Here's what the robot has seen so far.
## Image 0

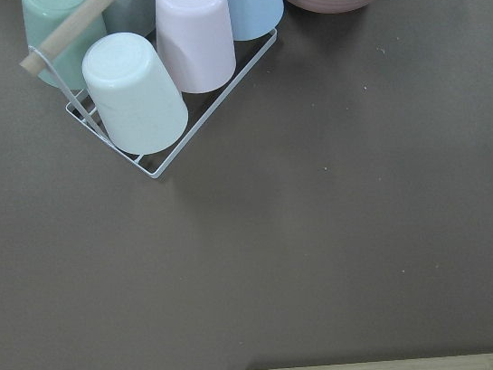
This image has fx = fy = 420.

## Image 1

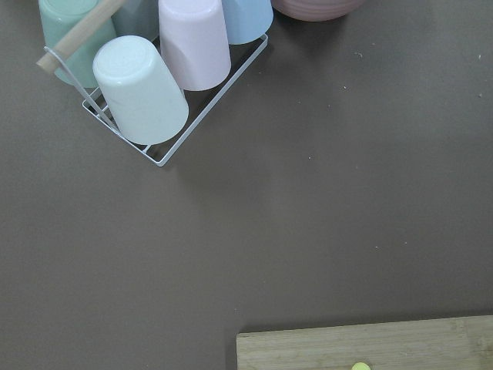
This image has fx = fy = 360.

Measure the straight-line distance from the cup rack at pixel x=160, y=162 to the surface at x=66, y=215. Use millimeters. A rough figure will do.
130 mm
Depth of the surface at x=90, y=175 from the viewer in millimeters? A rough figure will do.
446 mm
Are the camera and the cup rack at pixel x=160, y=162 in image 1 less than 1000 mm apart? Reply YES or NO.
YES
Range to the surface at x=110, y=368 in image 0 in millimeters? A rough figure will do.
407 mm
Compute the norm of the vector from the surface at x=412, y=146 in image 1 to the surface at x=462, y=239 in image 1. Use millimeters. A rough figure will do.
128 mm
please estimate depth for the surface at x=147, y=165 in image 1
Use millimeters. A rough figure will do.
449 mm
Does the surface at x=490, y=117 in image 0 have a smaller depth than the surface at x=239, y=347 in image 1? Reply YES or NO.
NO
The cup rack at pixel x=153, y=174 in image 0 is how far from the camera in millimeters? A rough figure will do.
455 mm
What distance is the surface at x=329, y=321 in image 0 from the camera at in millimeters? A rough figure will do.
419 mm
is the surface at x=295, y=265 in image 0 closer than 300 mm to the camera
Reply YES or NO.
NO
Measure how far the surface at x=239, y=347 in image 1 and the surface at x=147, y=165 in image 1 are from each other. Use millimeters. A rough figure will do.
240 mm
